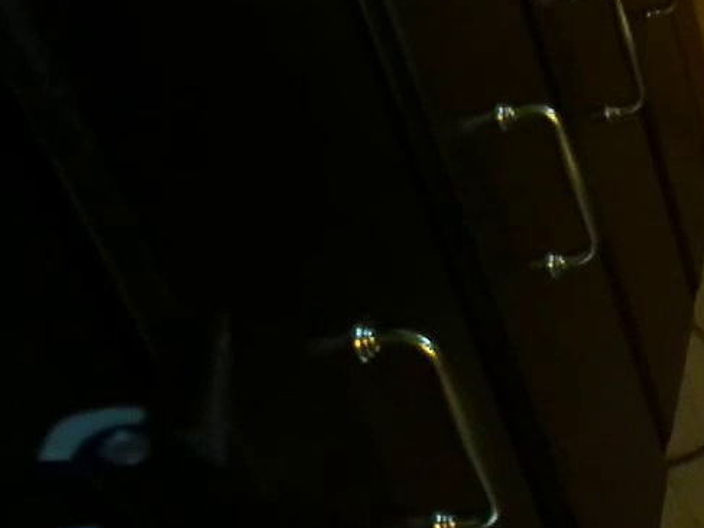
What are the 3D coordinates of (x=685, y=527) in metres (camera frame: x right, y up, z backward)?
(0.479, -0.378, -1.555)

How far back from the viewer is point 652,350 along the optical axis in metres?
0.799

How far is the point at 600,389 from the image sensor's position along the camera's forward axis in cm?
67.1

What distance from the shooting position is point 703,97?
114.0 centimetres

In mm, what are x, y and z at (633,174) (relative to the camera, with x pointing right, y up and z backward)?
(216, 69, -822)

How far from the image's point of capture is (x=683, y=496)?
1.527m

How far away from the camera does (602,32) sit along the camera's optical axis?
78.0 centimetres

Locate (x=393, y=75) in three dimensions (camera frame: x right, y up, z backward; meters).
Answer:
(0.019, 0.084, -0.472)

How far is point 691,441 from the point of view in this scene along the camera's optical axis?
147.9 cm

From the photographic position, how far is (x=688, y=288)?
93.9 cm

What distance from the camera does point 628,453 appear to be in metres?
0.702

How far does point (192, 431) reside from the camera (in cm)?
12.6
